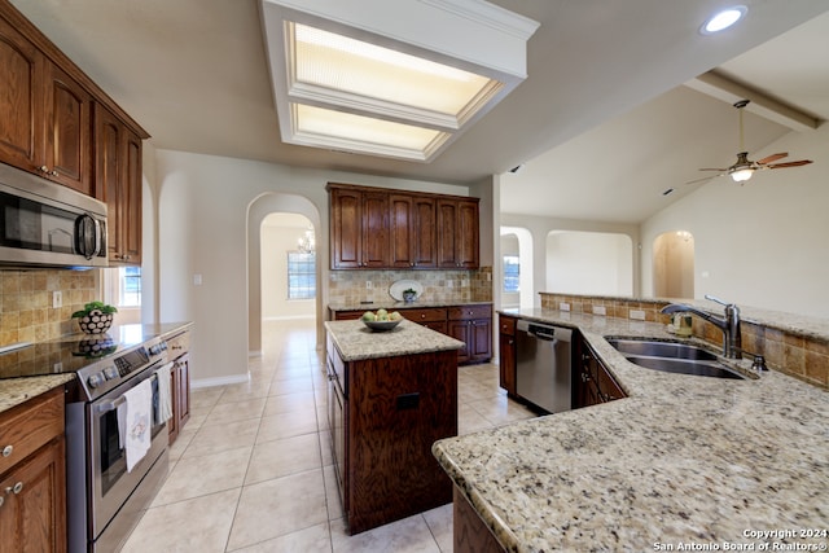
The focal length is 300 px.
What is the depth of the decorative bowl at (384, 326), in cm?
200.0
